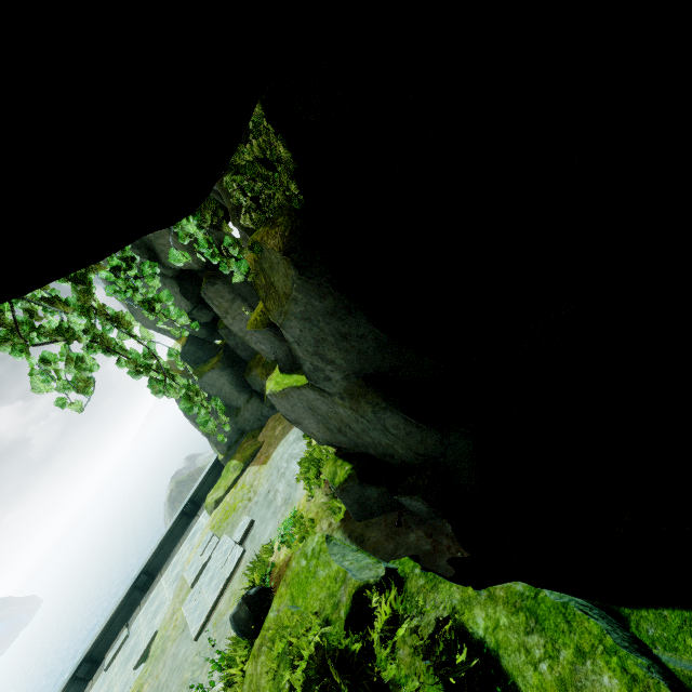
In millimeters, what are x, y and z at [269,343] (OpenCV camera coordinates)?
(-1345, -48, 6105)

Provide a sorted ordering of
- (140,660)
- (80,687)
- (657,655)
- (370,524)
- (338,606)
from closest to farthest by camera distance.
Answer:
(657,655) < (338,606) < (370,524) < (140,660) < (80,687)

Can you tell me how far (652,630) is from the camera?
3264mm

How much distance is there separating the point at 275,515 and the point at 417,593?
7.13m

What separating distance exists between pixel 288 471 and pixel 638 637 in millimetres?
10170

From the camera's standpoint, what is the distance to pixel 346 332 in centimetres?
473

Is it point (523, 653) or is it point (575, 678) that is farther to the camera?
point (523, 653)

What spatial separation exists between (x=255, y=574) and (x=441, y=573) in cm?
373

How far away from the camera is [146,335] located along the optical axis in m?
3.73

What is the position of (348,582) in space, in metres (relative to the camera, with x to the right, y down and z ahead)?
(0.04, 3.46, 5.07)

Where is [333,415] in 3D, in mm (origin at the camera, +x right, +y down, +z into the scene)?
(-210, 1178, 5844)

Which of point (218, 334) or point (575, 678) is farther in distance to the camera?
point (218, 334)

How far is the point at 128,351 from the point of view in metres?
3.60

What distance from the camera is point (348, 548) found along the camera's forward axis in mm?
5816

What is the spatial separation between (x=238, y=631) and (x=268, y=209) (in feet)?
23.8

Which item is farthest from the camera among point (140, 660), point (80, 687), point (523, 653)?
point (80, 687)

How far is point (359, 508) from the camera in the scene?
605cm

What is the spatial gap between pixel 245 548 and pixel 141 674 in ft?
17.4

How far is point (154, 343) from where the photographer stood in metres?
3.73

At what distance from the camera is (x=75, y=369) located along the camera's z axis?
3.30m

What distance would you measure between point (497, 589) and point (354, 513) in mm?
2569

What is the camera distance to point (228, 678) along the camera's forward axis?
6.32m

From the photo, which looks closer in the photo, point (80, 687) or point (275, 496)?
point (275, 496)
